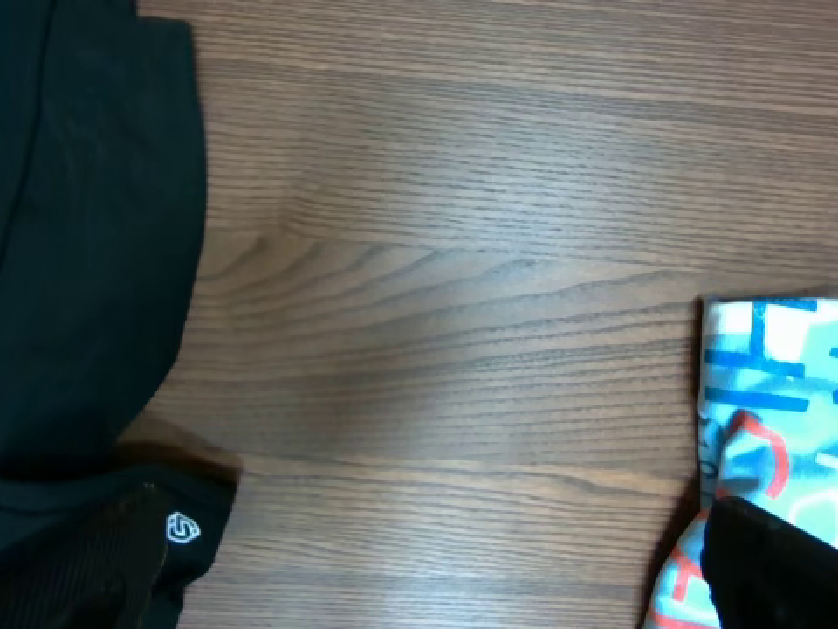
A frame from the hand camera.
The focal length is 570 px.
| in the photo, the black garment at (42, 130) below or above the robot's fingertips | above |
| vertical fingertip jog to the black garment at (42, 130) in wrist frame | up by 3.2 cm |
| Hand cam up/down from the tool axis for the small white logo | down |
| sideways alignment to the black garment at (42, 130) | left by 19.8 cm |
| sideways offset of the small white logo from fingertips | left by 14.0 cm |
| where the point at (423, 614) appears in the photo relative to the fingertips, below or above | below |
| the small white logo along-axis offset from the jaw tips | 15.4 cm |
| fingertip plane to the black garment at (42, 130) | 22.2 cm |
